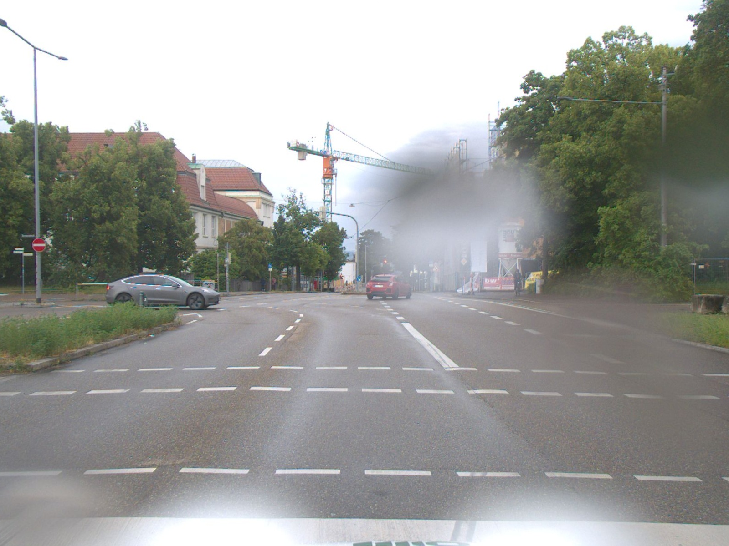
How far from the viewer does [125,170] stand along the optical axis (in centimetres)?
5431

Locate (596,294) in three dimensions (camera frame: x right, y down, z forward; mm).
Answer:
(12730, 1142, 40228)

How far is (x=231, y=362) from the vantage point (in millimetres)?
12578

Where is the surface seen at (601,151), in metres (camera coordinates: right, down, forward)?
(12.81, -6.27, 39.53)

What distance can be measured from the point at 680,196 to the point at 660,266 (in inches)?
209

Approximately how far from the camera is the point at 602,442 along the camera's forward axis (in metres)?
6.79

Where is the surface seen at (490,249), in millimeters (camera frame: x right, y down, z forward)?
(13395, -2391, 78454)

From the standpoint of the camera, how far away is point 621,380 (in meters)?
10.9

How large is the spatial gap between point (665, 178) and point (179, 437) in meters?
34.1

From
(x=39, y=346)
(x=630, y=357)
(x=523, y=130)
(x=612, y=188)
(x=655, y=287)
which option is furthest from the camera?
(x=523, y=130)

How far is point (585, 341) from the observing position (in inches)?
672

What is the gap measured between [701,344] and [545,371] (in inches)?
265

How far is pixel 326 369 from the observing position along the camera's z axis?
37.8 ft

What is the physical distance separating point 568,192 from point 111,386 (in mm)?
33807

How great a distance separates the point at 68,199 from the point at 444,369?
148 ft

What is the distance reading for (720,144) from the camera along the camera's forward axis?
20.4 meters

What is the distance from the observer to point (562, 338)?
18.0 meters

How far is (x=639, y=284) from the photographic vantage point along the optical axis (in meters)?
35.8

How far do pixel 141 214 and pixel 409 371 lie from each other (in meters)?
53.2

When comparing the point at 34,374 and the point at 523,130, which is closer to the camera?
the point at 34,374

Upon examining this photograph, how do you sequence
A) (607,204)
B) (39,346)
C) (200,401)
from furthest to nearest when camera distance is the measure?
(607,204), (39,346), (200,401)

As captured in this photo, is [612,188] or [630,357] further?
[612,188]

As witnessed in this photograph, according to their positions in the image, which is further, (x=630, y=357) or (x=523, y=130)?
(x=523, y=130)
